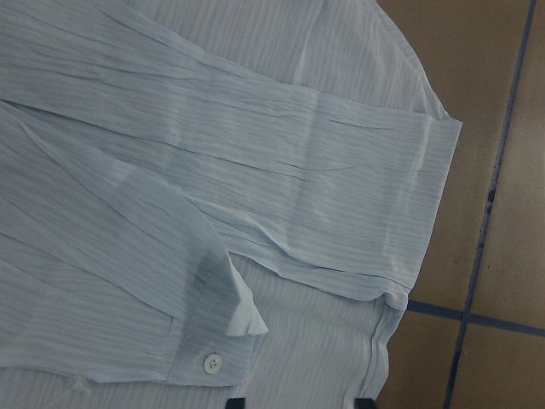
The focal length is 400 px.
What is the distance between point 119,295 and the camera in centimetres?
23.4

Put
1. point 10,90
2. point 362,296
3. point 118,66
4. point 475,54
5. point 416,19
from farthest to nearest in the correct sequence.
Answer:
point 475,54 → point 416,19 → point 362,296 → point 118,66 → point 10,90

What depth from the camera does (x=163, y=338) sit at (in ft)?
0.813

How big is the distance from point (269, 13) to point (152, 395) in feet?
0.879

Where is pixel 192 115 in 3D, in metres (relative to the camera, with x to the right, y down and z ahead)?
(-0.051, -0.059, 0.254)

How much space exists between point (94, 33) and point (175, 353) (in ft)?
0.645

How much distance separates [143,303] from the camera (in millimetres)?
241

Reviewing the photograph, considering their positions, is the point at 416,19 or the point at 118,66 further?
the point at 416,19

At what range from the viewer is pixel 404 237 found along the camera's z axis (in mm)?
342

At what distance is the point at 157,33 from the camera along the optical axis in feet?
0.787

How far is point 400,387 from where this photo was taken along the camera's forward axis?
365mm

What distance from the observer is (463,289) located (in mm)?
407

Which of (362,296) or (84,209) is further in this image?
(362,296)

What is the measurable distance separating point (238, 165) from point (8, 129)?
13.2 centimetres

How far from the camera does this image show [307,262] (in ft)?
0.983

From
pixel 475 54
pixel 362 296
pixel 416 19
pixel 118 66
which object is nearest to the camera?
pixel 118 66

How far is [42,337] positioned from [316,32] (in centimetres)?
27.2

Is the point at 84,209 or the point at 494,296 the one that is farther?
the point at 494,296

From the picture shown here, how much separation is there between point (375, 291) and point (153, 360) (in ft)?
0.570

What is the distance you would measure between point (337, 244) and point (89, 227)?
0.590ft

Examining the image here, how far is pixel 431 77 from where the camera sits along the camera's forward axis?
0.370 metres

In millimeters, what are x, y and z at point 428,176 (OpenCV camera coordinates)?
(141, -27, 359)

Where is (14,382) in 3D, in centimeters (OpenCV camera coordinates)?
(-13.8, 9.4, 21.1)
